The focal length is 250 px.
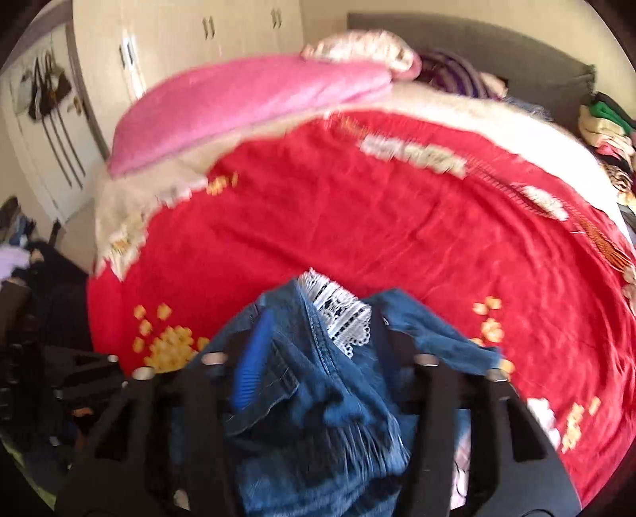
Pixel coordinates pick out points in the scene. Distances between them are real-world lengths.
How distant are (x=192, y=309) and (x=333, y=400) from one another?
173 mm

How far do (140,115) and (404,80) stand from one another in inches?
54.17

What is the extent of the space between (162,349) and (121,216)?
34.3 cm

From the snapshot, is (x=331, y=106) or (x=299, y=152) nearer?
(x=299, y=152)

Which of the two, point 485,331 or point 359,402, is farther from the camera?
point 485,331

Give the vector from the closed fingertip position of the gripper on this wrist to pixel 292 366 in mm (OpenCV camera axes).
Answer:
(-17, 32, 8)

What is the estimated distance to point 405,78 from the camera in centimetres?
109.8

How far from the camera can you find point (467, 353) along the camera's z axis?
139mm

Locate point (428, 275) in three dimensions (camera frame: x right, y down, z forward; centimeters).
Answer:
(10.9, 2.1, 22.3)

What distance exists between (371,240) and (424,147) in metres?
0.296

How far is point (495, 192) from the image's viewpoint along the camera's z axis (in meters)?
0.296

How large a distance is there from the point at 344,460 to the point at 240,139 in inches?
25.97

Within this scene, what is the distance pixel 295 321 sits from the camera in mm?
166

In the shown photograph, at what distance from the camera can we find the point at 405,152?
401 millimetres

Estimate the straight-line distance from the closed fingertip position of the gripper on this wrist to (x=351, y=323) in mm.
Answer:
46

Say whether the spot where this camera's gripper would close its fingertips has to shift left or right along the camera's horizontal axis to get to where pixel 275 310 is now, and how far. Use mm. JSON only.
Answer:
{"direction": "left", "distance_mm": 32}

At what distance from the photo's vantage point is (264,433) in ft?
0.375

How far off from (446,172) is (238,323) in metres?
0.365

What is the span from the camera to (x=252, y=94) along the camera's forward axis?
0.604 m

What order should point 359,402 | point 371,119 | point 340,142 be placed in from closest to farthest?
1. point 359,402
2. point 340,142
3. point 371,119

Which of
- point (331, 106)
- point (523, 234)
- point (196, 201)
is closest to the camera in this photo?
point (523, 234)

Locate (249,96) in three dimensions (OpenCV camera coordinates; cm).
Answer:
(-20.7, -47.1, 60.2)

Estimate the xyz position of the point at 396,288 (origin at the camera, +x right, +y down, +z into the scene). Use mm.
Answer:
(67, 30, 200)

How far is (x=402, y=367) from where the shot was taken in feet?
0.259

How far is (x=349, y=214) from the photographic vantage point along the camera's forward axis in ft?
0.954

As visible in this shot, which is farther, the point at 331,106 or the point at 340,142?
the point at 331,106

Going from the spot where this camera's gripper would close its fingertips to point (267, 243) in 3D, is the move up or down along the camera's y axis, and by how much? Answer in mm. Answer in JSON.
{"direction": "up", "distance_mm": 47}
